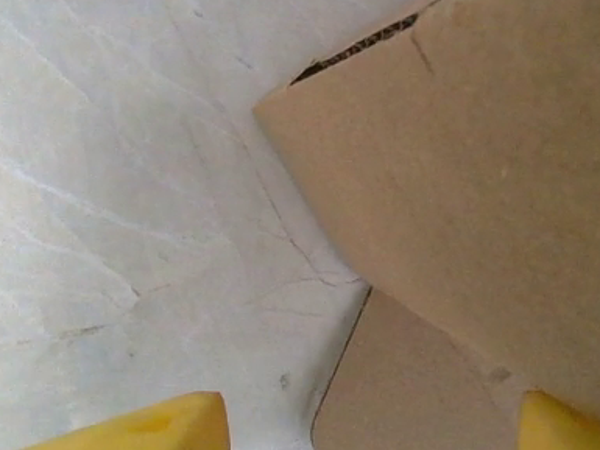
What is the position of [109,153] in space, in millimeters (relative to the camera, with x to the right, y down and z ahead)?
(-44, -17, 149)

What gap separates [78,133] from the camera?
14.7 centimetres

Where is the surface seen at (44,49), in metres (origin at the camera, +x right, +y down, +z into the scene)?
(-0.058, -0.040, 0.143)

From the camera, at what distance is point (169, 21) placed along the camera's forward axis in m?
0.148

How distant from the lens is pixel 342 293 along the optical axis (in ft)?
0.545

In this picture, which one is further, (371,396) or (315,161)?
(371,396)

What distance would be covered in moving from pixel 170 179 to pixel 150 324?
3.6 cm

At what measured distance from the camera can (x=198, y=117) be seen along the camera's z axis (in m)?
0.152

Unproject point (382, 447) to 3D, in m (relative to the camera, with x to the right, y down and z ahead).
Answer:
(0.023, 0.061, 0.168)

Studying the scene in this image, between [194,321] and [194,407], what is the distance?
0.073m

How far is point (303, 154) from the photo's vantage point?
0.447ft

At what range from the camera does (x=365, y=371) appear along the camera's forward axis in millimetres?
165

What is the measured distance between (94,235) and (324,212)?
0.180 ft

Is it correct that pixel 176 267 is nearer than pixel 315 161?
No

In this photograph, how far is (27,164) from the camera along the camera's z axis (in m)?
0.146

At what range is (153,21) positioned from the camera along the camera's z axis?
5.80 inches

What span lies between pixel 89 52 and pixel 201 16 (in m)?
0.027

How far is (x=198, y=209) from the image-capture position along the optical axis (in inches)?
6.11

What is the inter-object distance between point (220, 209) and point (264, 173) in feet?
0.046

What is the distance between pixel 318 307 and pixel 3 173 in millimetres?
82

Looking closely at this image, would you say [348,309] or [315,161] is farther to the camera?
[348,309]
